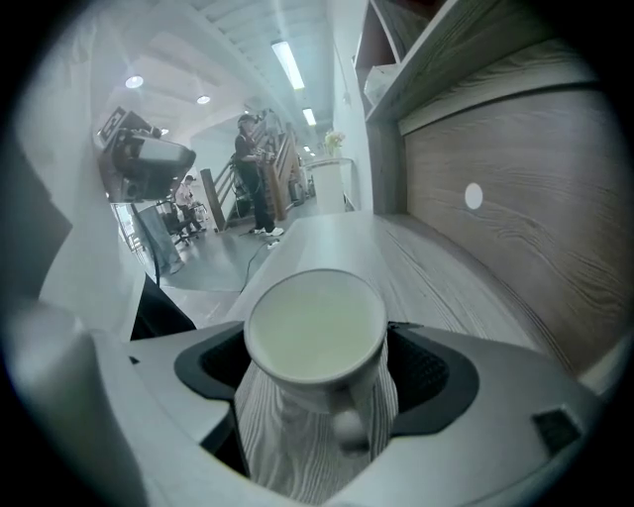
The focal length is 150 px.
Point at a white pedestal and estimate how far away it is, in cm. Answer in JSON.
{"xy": [327, 176], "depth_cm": 139.2}
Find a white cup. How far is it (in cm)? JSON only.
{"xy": [315, 332], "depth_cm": 8.3}
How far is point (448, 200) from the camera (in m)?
0.281
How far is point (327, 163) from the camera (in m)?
1.322
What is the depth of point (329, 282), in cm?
10.5
